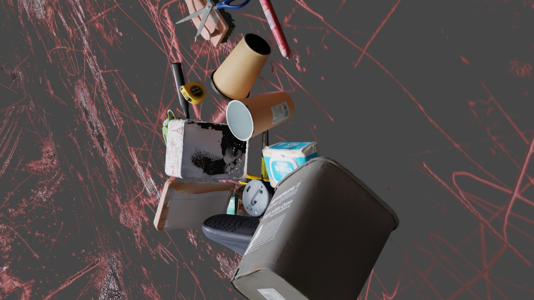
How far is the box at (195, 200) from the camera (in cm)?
88.0
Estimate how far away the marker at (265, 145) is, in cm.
86.5
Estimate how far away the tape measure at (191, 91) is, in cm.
96.9
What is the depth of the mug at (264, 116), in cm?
74.4
